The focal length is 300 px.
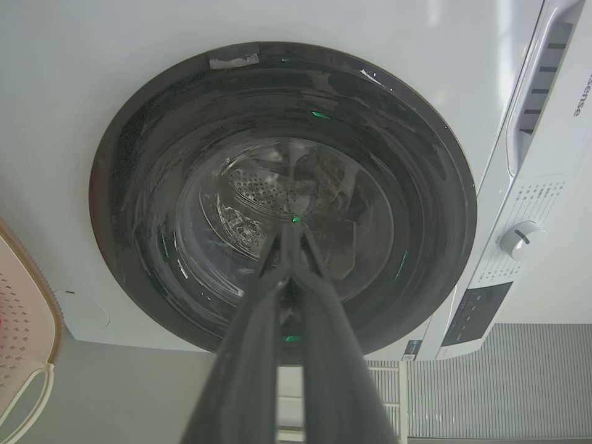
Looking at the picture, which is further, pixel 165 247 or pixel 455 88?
pixel 165 247

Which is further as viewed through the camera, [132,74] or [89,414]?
[89,414]

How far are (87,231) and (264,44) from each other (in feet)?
1.298

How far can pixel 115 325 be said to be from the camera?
1.946 ft

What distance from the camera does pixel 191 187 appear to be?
1.346ft

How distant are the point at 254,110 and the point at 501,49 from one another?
27.6 centimetres

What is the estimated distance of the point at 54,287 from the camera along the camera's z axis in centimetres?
54.8

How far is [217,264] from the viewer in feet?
1.656

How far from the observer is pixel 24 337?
443 mm

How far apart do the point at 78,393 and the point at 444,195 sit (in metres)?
0.835

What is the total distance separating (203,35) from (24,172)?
0.339m

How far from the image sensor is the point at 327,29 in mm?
303

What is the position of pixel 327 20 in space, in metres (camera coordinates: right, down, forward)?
(0.032, -0.206, 0.300)

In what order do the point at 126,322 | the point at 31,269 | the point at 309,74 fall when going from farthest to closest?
1. the point at 126,322
2. the point at 31,269
3. the point at 309,74

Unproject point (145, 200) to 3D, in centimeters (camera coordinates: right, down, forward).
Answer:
(-20.0, -2.9, 39.9)

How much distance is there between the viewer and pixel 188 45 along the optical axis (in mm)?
321

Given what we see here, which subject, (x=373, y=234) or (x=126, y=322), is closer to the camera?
(x=373, y=234)

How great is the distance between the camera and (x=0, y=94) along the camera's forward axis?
0.363m

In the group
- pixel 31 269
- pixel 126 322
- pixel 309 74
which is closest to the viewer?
pixel 309 74

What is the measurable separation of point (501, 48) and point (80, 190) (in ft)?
1.854

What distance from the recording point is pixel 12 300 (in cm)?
41.7

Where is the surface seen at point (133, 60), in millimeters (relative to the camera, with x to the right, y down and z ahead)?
(-185, -183, 333)

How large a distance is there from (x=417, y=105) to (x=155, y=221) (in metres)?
0.361
